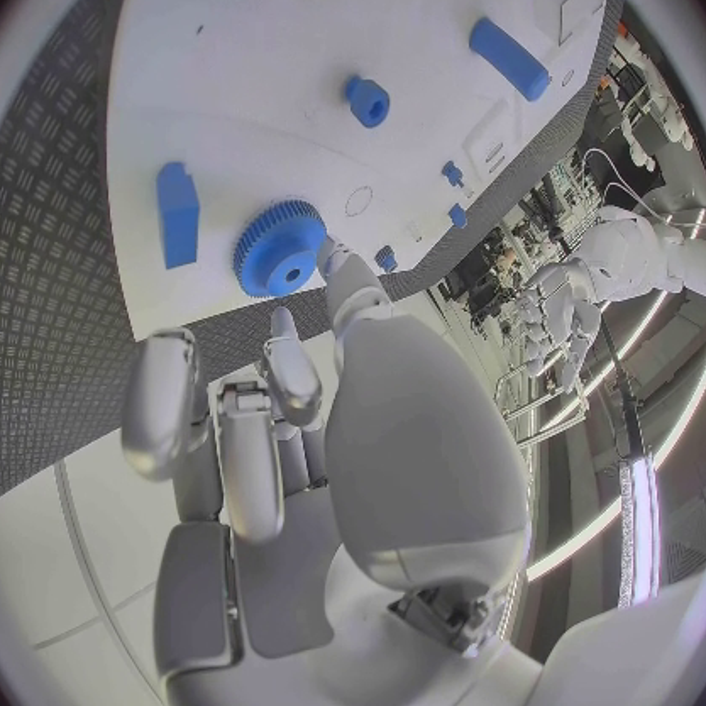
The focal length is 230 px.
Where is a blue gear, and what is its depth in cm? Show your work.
Pixel: (280, 248)
Endpoints: (262, 297), (293, 200)
Size in the image = √((293 − 262)² + (297 − 200)²) = 102 px
Real size ≈ 5.2 cm
Distance = focal length × real size / size in the image = 230 × 5.2 / 102 = 11.7 cm
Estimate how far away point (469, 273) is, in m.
1.541
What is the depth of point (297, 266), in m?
0.125
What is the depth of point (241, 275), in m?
0.113
